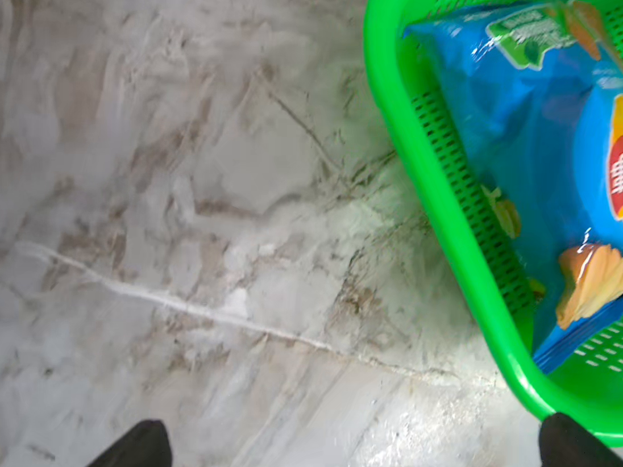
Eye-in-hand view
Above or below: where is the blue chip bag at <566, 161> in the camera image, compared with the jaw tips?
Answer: Above.
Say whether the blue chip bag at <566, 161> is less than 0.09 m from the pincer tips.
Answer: No.
